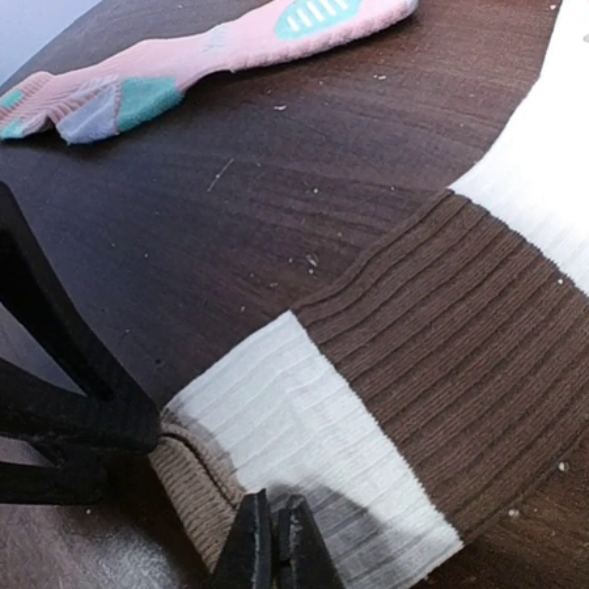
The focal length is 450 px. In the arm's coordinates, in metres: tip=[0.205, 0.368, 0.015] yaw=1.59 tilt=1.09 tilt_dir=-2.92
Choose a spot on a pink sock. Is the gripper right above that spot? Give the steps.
Pink sock: pixel (97, 101)
Where the gripper would land: (286, 515)
Gap right in the image ≈ -0.104 m
Gap up in the image ≈ 0.220 m
Image right, in the arm's axes = (cos(yaw), sin(yaw)) = (cos(1.59), sin(1.59)) = (-0.019, 1.000)
Image up, in the arm's axes = (-sin(yaw), cos(yaw)) = (-1.000, -0.019)
Move = gap right * image right + gap up * image up = -0.104 * (-0.019, 1.000) + 0.220 * (-1.000, -0.019) = (-0.218, -0.108) m
Target = tip + move = (0.205, 0.368) + (-0.218, -0.108) = (-0.013, 0.260) m
Length of the move = sqrt((-0.218)^2 + (-0.108)^2) = 0.243 m
Lined up (within 0.02 m)? 0.243 >= 0.02, so no
